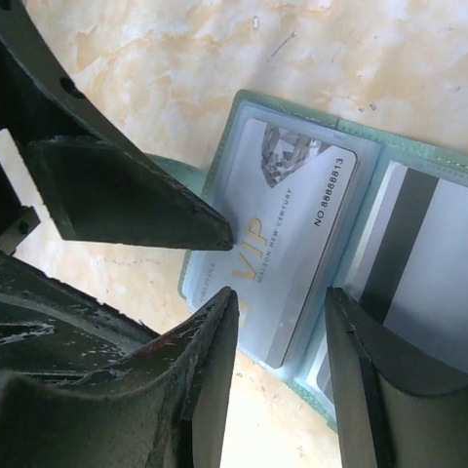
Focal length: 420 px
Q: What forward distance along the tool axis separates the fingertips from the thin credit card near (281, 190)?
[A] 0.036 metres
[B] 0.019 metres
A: A
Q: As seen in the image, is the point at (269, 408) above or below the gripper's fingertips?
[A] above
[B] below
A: B
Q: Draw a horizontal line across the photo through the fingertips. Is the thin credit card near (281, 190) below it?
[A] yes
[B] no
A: B
